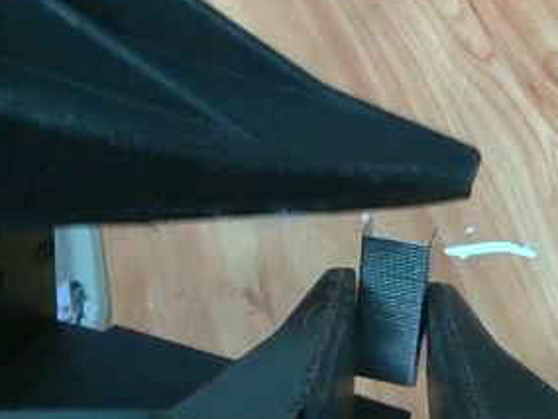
### Quick one: depth of pixel <494, 79> in m? Leave out the unit.
0.277

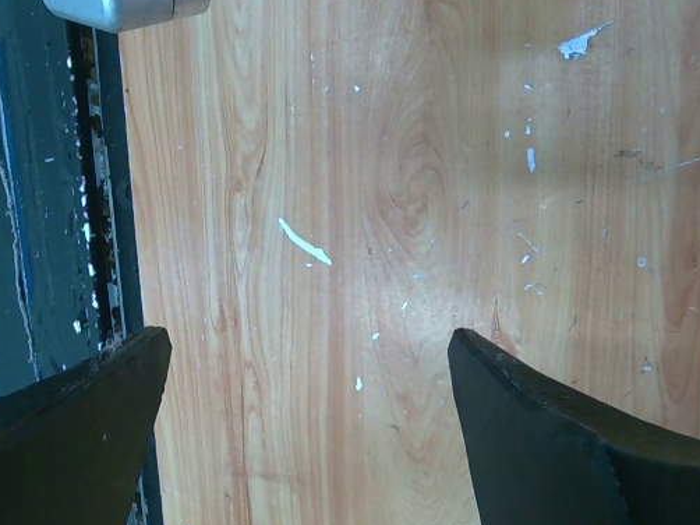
### Quick one: depth of pixel <265, 335> in m? Leave out the unit.
0.275

